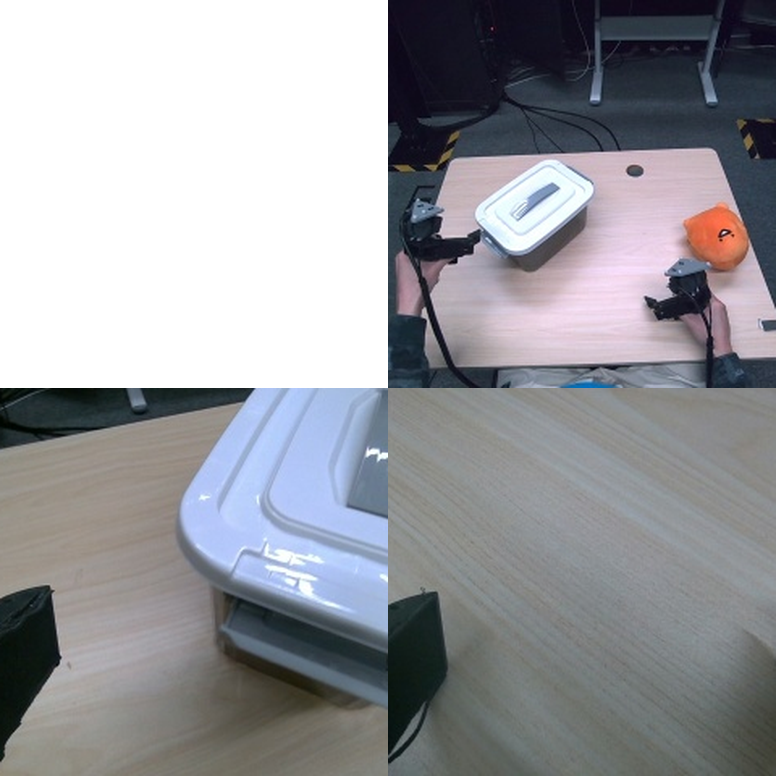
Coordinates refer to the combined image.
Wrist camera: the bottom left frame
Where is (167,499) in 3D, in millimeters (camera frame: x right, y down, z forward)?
(-28, -86, 362)

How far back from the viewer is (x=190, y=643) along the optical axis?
26.9 centimetres

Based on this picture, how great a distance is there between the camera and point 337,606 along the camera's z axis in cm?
15.0

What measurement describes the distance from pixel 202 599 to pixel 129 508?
13.0 cm

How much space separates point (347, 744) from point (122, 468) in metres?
0.338

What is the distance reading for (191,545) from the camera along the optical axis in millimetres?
168

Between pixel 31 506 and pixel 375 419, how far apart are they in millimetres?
311

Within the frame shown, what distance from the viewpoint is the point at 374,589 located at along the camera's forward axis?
15.5 centimetres

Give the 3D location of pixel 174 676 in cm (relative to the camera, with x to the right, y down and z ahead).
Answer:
(-1.5, 6.9, 25.5)

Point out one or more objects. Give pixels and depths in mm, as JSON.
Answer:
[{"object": "grey latch", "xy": [300, 639], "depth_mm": 185}]

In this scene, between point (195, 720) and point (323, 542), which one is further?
point (195, 720)

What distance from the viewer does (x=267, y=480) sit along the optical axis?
0.627 feet

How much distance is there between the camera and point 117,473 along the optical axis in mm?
387

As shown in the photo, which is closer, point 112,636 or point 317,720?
point 317,720

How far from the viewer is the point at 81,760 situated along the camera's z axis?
0.731 ft

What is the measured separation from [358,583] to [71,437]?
0.392 m

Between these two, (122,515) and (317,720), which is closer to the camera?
(317,720)

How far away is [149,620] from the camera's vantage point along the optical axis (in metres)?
0.279
